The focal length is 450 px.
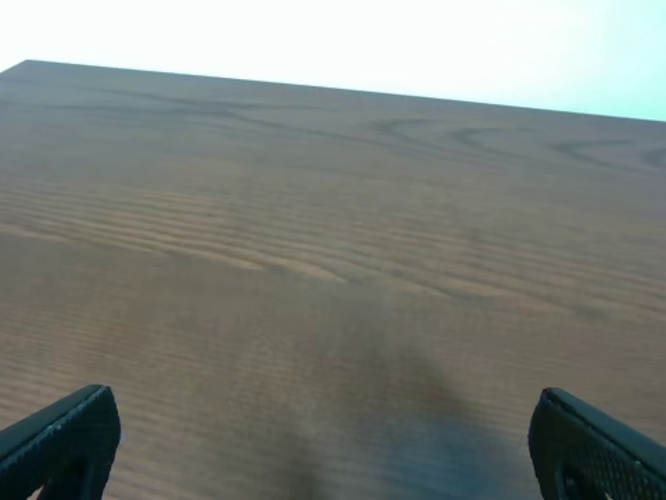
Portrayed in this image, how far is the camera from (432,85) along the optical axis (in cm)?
56.5

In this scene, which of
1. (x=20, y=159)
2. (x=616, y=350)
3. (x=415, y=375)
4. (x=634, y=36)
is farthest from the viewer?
(x=634, y=36)

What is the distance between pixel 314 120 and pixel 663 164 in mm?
375

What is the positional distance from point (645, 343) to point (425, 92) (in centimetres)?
38.9

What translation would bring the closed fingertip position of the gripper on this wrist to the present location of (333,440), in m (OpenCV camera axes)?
(0.004, 0.067, 0.143)

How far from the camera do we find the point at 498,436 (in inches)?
9.65

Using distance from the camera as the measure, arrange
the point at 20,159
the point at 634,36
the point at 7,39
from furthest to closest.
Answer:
the point at 7,39 > the point at 634,36 > the point at 20,159

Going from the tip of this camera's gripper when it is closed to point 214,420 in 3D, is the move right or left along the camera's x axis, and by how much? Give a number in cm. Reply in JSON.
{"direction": "left", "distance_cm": 6.1}

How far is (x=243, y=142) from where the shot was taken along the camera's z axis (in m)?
0.465

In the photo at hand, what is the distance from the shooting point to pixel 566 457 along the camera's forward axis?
0.272 feet

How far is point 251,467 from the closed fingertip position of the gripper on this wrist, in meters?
0.155

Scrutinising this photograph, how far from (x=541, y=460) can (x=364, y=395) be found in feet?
0.569

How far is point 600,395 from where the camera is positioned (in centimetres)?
26.8

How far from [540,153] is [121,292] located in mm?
424

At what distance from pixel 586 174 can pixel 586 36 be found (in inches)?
6.91

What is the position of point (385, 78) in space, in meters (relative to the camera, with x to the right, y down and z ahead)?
(0.065, -0.216, 0.568)

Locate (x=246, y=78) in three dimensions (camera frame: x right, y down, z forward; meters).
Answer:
(-0.116, -0.227, 0.594)

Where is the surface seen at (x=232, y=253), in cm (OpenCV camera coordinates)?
(-7.7, 0.3, 34.0)

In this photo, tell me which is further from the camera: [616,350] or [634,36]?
[634,36]

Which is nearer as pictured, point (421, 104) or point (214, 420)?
point (214, 420)

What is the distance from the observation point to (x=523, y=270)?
13.59 inches

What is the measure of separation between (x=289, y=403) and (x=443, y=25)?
0.463 m

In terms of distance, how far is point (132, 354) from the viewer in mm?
270

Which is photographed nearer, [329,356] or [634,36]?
[329,356]

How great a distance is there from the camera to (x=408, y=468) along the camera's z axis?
0.229 m

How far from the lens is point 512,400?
26.2 centimetres

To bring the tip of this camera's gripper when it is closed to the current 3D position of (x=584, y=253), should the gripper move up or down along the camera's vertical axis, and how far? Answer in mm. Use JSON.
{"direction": "up", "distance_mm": 31}
